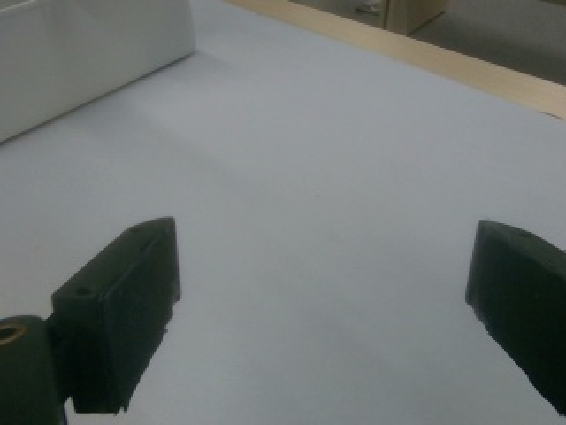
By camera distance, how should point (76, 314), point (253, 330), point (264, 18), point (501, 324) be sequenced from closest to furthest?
point (76, 314)
point (501, 324)
point (253, 330)
point (264, 18)

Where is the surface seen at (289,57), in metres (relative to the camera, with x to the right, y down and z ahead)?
(0.007, -0.165, 0.409)

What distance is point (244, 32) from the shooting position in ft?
1.487

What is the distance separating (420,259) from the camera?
0.233 m

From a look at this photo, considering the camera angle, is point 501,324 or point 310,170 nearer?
point 501,324

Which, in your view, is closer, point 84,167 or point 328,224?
point 328,224

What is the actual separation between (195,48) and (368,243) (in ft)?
0.972

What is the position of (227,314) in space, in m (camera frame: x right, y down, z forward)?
(-0.031, 0.057, 0.217)

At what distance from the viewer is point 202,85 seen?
1.240 ft

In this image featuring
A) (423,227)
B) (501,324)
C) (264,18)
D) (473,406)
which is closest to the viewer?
(501,324)

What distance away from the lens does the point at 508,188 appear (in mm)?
269

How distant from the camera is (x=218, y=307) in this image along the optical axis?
22.1 cm

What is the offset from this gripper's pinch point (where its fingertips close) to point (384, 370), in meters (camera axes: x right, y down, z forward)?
(0.041, 0.073, 0.079)

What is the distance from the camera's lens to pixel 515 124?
0.317 metres

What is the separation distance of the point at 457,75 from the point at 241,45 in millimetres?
239

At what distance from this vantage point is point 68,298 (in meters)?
0.062

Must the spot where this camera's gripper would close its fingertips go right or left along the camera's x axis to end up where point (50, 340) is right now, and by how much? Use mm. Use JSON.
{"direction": "left", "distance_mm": 48}

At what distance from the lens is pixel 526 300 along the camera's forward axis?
3.05 inches

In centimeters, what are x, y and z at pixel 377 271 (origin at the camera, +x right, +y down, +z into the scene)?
(5.7, 3.6, 23.0)

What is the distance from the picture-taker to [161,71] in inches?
15.72

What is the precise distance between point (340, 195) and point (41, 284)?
20.0 centimetres

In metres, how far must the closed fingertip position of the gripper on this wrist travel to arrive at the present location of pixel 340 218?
0.149

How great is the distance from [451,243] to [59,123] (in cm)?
34.1

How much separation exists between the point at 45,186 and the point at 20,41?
115 mm

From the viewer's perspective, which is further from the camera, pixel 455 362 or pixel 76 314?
pixel 455 362

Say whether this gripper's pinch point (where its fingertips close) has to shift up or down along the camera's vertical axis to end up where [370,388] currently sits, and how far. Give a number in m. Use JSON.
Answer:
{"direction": "down", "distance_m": 0.080}

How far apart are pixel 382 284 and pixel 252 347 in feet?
0.273
